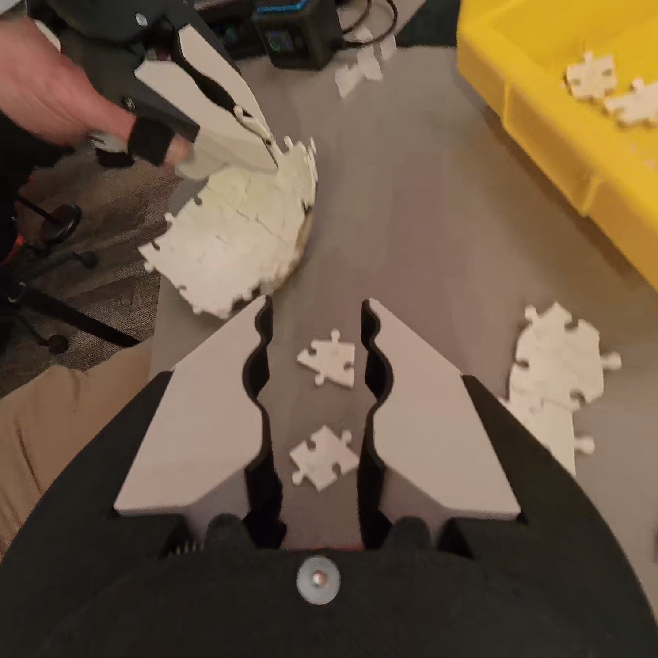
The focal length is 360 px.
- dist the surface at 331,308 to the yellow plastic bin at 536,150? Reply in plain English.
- Just about 143 mm.
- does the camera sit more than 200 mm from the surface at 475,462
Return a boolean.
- false
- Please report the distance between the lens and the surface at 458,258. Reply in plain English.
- 221 mm.
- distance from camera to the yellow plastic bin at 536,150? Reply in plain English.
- It's about 197 mm away.
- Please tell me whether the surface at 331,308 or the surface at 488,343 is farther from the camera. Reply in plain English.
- The more distant is the surface at 331,308.
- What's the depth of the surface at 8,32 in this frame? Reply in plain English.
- About 192 mm.
